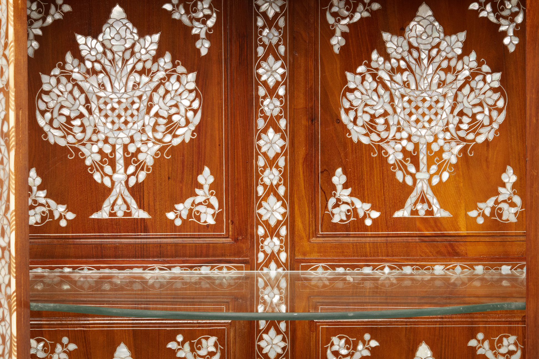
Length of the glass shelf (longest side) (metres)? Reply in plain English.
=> The longest side of the glass shelf is approximately 0.730 meters.
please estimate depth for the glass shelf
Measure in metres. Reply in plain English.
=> From where the picture was taken, the glass shelf is about 0.788 meters away.
